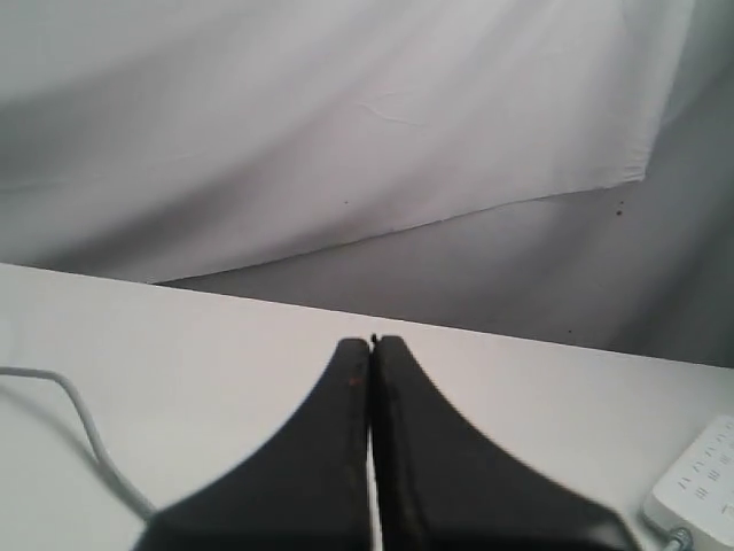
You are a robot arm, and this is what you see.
- viewer distance to point (x=321, y=147) (mm): 845
- measured depth of the power strip at (x=702, y=483) (mm): 502
- point (x=674, y=146) camera depth (mm): 1023
